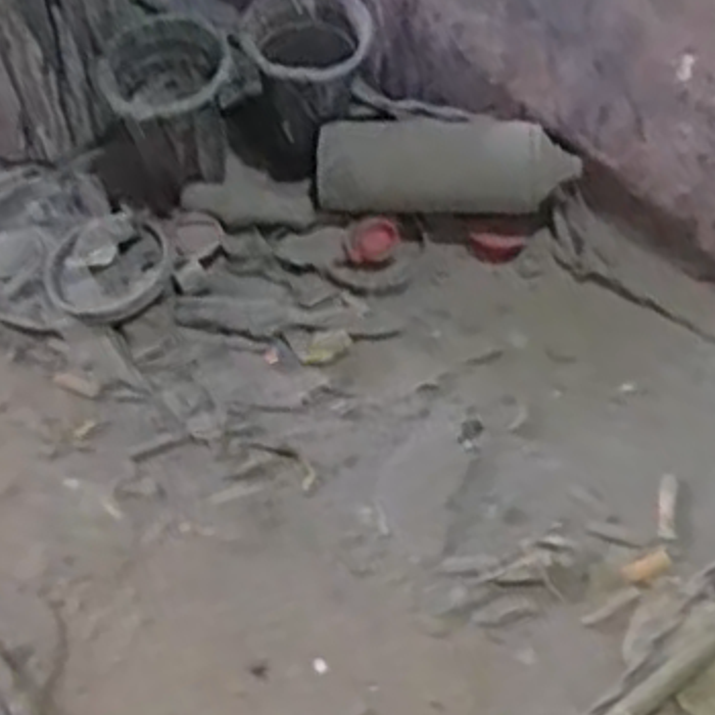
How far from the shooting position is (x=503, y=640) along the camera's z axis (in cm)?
81.6

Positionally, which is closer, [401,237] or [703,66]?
[703,66]

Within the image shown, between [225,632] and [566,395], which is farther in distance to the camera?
[566,395]

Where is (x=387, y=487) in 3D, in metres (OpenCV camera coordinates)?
(0.020, 0.090, 0.867)

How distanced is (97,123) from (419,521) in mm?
439

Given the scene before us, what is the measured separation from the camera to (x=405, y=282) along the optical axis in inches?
37.42

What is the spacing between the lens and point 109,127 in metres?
1.026

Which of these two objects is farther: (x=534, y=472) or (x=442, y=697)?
(x=534, y=472)

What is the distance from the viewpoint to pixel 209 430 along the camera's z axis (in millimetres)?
892

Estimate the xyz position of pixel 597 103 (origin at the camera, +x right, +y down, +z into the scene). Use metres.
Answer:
(0.170, -0.180, 0.893)

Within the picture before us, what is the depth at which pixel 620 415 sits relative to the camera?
0.903 metres

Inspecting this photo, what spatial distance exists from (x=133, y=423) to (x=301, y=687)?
0.227 meters

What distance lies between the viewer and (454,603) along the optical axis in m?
0.829

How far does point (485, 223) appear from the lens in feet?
3.167

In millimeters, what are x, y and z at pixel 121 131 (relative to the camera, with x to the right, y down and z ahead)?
(-194, -186, 1011)

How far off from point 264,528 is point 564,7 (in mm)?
411

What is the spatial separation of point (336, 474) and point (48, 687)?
0.242 meters

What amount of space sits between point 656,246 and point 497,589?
312 mm

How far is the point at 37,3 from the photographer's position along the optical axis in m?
0.877

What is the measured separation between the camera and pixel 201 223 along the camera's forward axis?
959 millimetres

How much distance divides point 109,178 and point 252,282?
0.158 m
